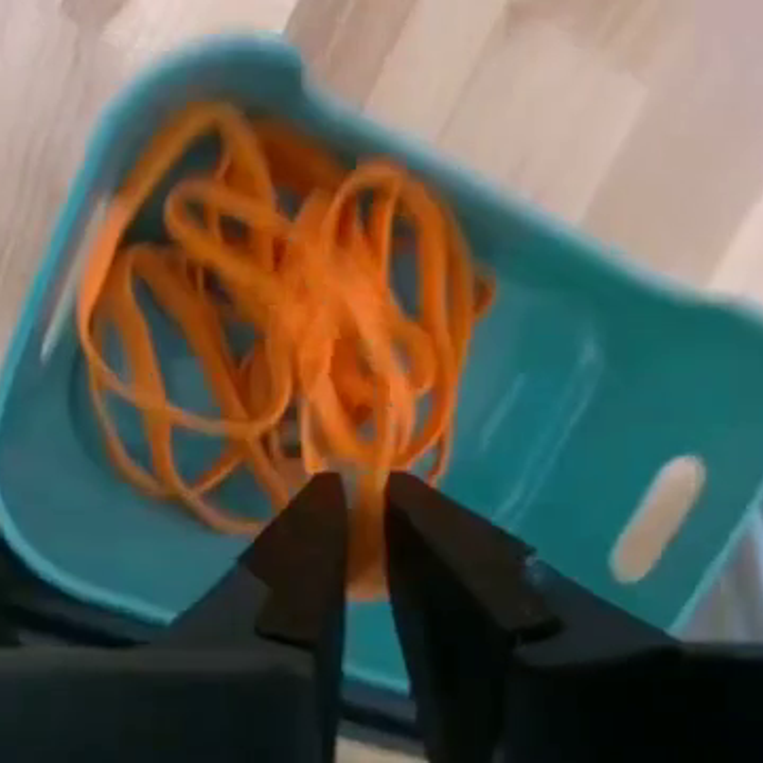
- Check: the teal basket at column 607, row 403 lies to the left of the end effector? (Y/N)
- N.
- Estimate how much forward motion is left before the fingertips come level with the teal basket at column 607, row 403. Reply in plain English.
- The remaining forward travel before the fingers are even with the teal basket at column 607, row 403 is 8.3 cm.
